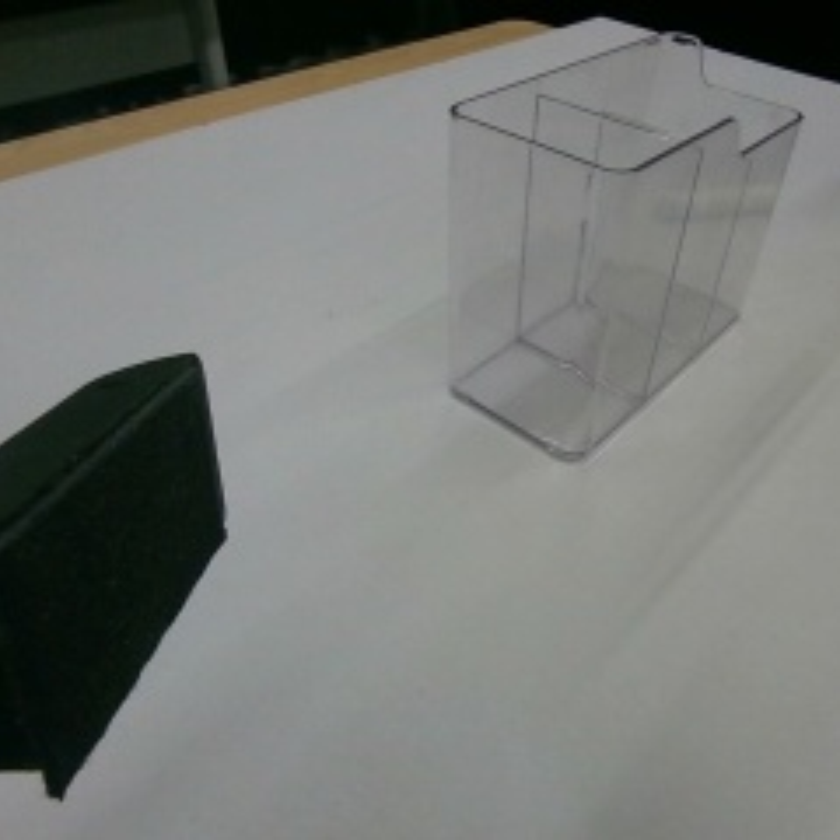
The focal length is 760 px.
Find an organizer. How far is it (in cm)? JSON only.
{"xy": [558, 288], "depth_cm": 22.2}
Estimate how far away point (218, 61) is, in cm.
183.6
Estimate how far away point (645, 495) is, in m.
0.25
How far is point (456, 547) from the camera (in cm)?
23.0
